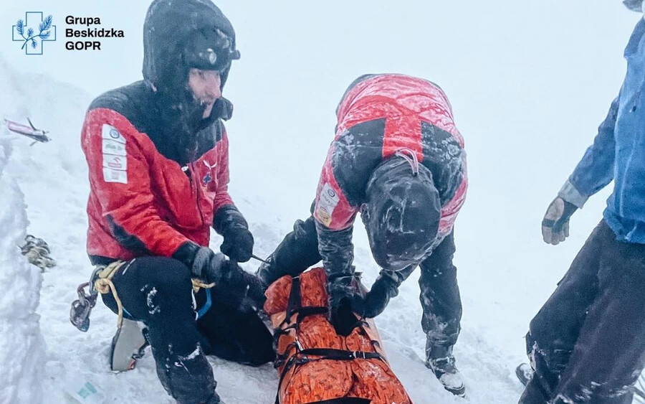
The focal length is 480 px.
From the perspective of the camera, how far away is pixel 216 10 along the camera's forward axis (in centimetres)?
226

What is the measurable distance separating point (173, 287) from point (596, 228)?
2.00 metres

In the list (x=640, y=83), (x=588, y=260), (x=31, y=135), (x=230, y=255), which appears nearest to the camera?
(x=640, y=83)

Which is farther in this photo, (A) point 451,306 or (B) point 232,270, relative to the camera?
(A) point 451,306

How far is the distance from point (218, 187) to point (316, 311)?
0.95 m

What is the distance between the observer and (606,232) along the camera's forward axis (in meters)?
2.20

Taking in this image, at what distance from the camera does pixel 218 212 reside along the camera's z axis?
286 centimetres

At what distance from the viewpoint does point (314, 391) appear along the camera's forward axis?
210 cm

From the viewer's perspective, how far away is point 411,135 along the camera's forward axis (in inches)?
86.9

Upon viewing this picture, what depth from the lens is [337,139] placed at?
2312mm

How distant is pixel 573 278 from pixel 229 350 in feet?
6.00

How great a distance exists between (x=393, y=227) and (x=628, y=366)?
1.19 metres

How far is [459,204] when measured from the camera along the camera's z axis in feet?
7.85

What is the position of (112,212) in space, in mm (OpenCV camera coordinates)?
(-935, 48, 2117)

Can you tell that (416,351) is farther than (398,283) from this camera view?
Yes

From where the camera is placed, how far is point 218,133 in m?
2.63

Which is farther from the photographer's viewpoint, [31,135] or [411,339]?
[31,135]

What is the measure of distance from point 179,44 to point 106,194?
0.74 metres

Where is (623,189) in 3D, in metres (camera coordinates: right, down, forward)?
(1.25, -0.05, 1.98)

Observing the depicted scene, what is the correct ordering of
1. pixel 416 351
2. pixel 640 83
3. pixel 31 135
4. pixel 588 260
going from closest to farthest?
1. pixel 640 83
2. pixel 588 260
3. pixel 416 351
4. pixel 31 135

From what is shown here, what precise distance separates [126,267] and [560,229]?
2320mm

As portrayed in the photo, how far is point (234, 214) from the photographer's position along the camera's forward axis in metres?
2.83

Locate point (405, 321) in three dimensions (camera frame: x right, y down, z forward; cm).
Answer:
(63, 90, 357)
